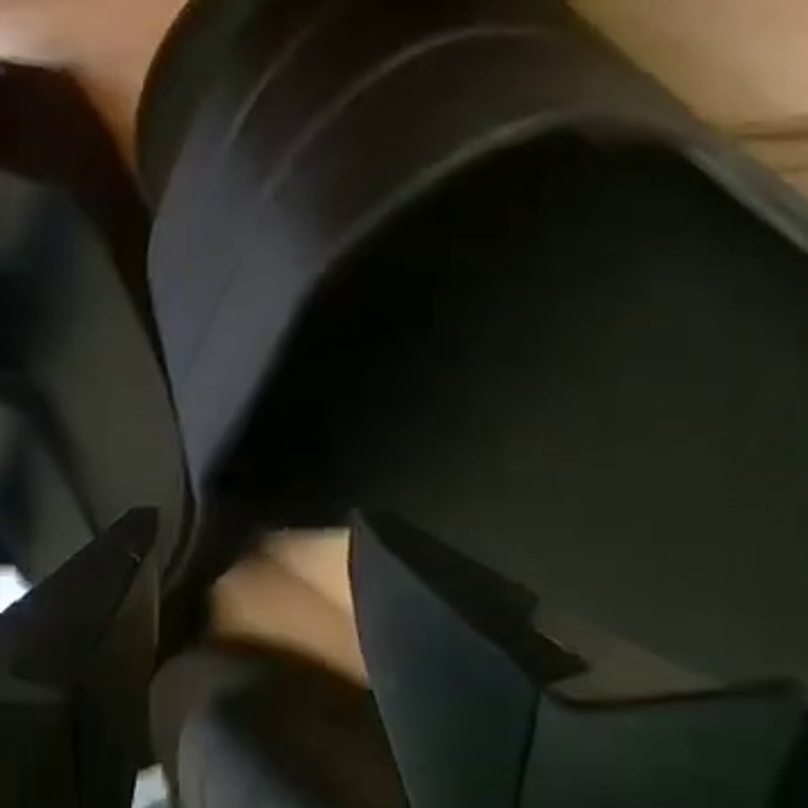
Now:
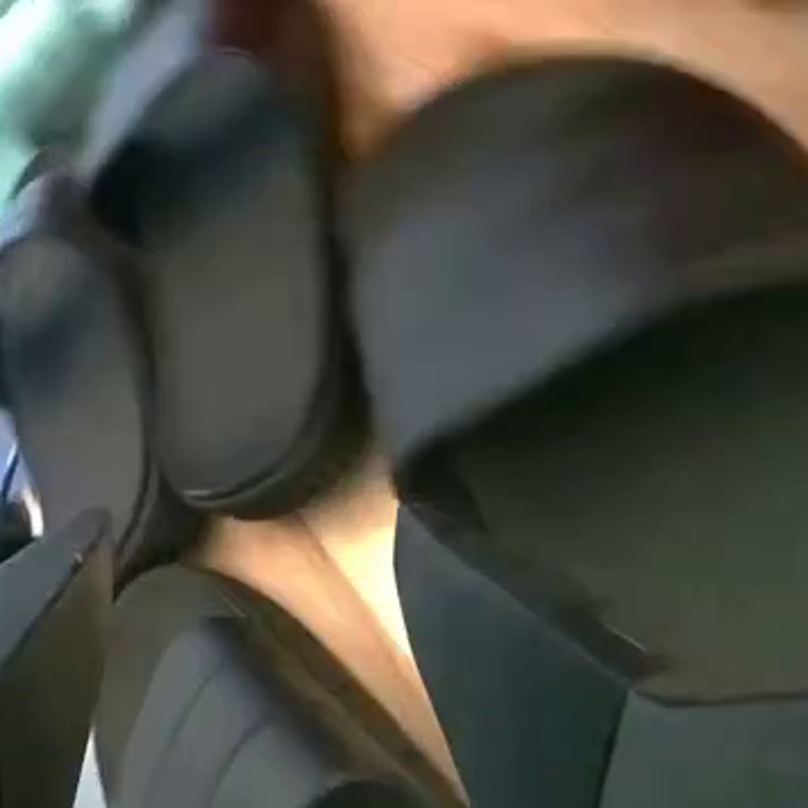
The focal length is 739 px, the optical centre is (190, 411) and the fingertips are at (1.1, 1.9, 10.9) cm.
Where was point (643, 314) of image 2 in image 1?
[360, 238]
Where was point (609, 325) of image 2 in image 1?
[332, 259]
